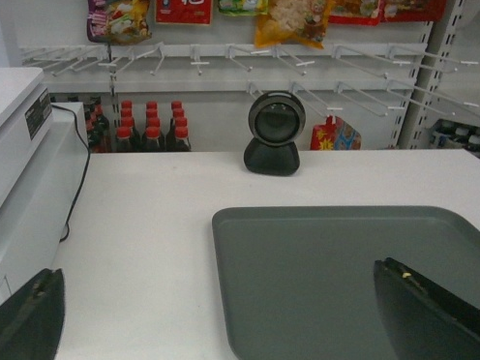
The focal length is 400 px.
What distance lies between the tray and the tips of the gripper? About 0.392 m straight-line.
